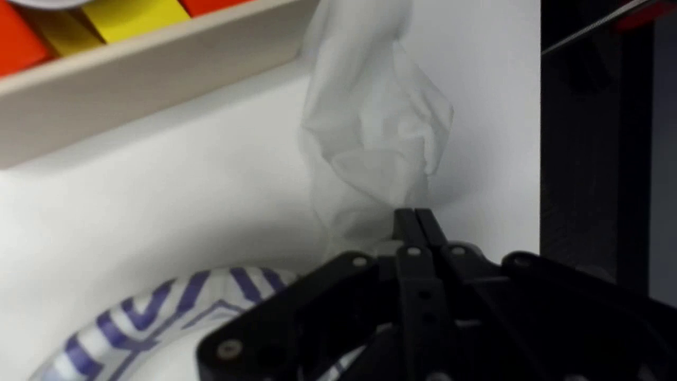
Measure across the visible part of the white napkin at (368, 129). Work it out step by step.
True span ≈ 7.3 cm
Endpoints: (300, 129), (450, 129)
Span in the image = 450 - 300 = 150 px
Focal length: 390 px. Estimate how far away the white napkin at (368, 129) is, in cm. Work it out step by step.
Depth = focal length × true span / span in the image = 390 × 7.3 / 150 = 19.0 cm
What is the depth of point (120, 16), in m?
0.13
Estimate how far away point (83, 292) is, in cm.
15.5
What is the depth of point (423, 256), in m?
0.12
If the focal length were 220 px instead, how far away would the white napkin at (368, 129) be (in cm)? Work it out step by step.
Depth = focal length × true span / span in the image = 220 × 7.3 / 150 = 10.7 cm
